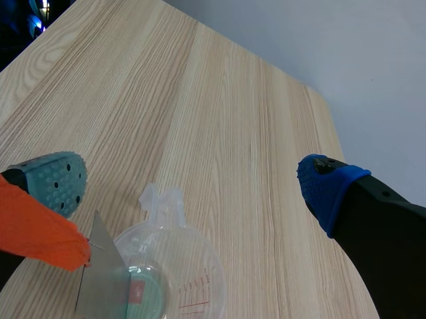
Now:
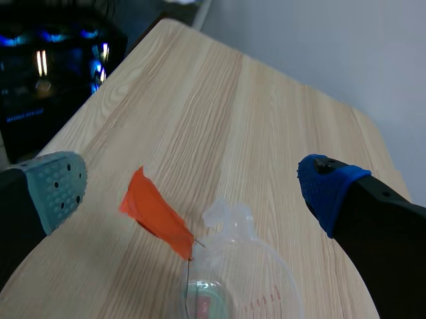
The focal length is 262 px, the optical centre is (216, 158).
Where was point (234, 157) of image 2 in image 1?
[180, 135]
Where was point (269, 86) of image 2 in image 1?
[223, 59]
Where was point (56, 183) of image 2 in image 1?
on the gripper
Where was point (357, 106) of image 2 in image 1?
[311, 84]
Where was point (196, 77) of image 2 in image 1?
[142, 45]
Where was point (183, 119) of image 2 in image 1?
[125, 92]
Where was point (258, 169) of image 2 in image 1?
[204, 147]
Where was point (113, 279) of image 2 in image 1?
[34, 269]
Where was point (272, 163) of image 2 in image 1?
[220, 142]
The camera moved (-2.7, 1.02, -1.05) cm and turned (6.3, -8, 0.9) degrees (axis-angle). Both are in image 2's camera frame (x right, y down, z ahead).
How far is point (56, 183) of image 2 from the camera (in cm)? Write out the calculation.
Same point in image 1: it moves with the camera, so can't triangulate
Depth ≈ 9.1 cm
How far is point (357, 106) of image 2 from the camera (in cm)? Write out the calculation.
Same point in image 1: (311, 84)
Lens distortion: small
Corrected for the turn = (311, 84) rotated by (-6.3, 8, -0.9) degrees = (351, 109)
Parallax in x = 351 − 357 = -6 px, too small to triangulate
Depth ≈ 71.1 cm
